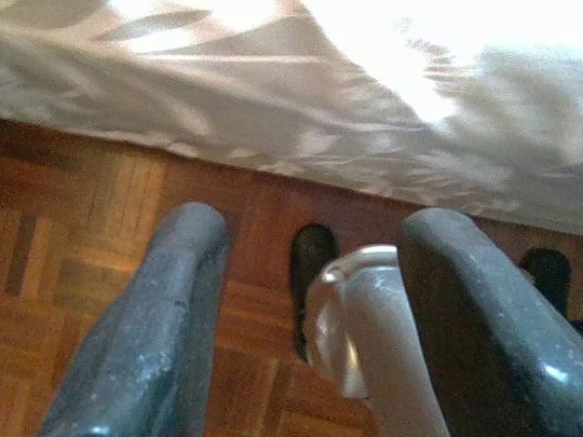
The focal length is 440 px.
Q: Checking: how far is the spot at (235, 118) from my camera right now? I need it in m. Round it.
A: 0.27
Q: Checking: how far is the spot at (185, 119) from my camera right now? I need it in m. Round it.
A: 0.27
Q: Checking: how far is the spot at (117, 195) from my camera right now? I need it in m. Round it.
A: 0.69
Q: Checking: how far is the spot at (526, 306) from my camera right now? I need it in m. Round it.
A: 0.07
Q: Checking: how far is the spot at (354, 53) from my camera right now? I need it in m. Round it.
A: 0.23
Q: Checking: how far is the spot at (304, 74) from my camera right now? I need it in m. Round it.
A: 0.24
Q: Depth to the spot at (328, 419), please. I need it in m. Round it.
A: 0.71
